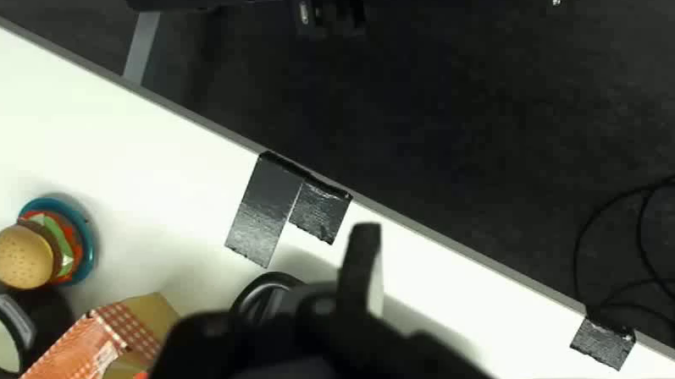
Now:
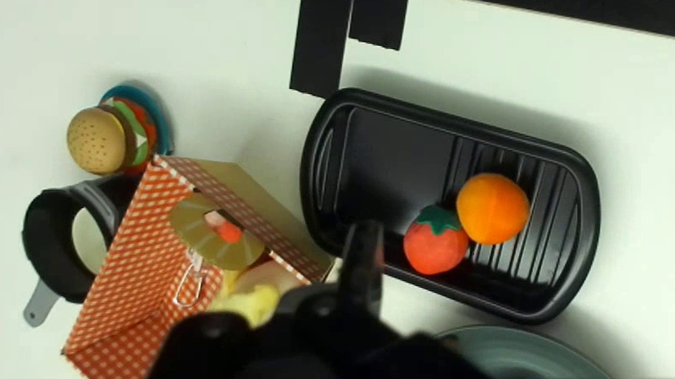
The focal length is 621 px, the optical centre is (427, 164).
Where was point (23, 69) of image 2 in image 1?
out of view
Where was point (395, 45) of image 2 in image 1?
[329, 240]
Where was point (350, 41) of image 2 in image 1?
[289, 225]
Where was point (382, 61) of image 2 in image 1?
[315, 249]
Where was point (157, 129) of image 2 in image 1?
[84, 247]
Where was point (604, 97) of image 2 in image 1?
[491, 326]
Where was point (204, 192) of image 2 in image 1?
[135, 350]
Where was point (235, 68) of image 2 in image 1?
[174, 214]
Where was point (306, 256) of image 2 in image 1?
out of view
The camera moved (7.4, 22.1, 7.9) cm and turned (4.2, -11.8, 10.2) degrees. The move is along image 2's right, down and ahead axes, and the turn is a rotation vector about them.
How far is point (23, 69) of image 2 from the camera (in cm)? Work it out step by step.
Match in image 1: out of view, so can't triangulate
Estimated depth ≈ 67.9 cm
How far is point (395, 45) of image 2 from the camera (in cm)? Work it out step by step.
Match in image 1: (329, 240)
Lens distortion: small
Without the rotation = (329, 240) rotated by (-4.2, 11.8, -10.2) degrees = (476, 291)
Disparity in y = 291 − 45 = 246 px
Pixels from centre = 291 − 164 = 127 px
Depth = (focal length × move down − pixels from centre × move ahead) ÷ disparity = (621 × 22.1 − 127 × 7.9) ÷ 246 = (13724.1 − 1003.3) ÷ 246 = 12720.8 ÷ 246 = 51.7 cm
